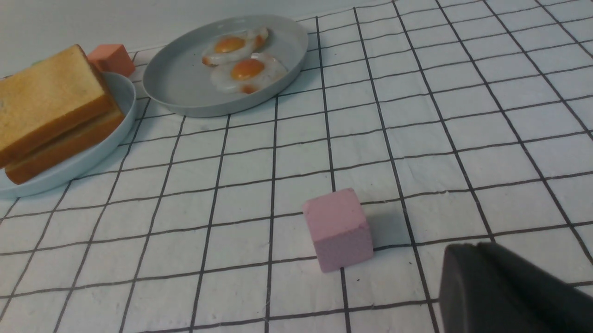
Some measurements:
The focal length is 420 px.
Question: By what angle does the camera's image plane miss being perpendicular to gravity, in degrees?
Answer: 47 degrees

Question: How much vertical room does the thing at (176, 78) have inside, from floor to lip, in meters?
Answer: 0.015 metres

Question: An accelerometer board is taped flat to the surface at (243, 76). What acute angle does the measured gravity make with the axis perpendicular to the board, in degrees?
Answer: 12 degrees

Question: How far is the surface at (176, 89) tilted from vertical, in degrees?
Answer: 87 degrees

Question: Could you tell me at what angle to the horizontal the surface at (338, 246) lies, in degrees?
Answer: 89 degrees

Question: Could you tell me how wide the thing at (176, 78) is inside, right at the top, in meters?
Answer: 0.169 metres

